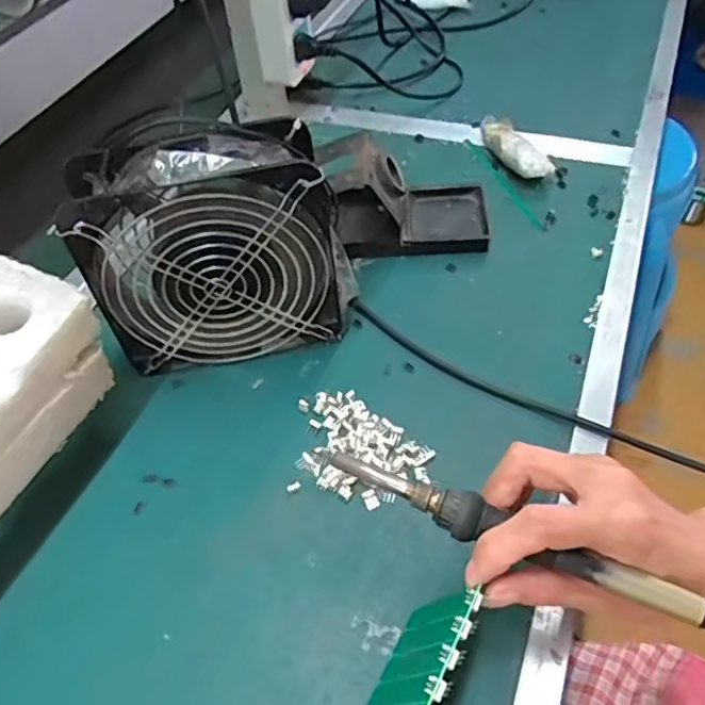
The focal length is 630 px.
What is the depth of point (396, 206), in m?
0.459
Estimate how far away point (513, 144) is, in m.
0.550
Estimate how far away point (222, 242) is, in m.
0.375
